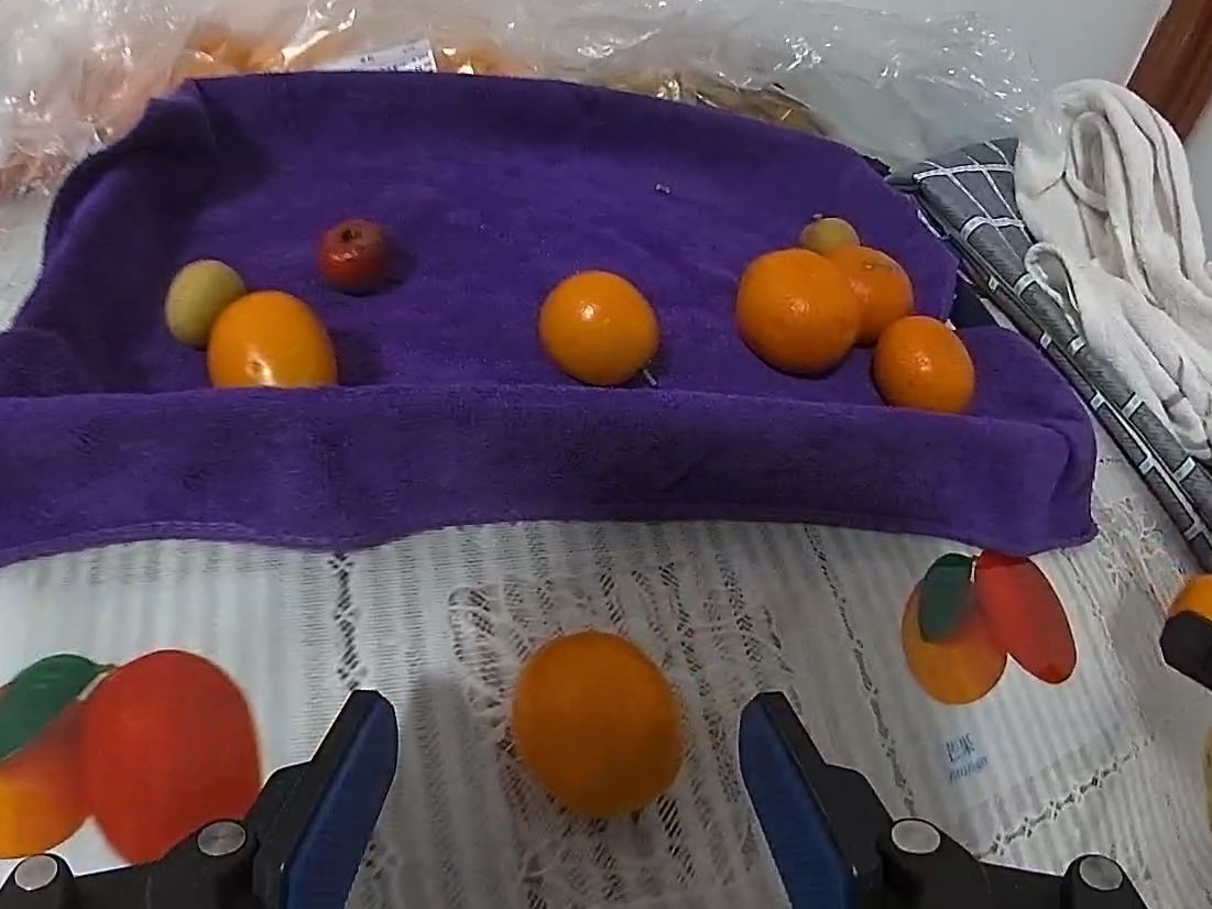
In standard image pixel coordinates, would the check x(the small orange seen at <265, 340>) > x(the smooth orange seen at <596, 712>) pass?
No.
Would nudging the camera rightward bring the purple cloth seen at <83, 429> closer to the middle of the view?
No.
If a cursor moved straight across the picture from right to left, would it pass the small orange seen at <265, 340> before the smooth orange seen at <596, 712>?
No.
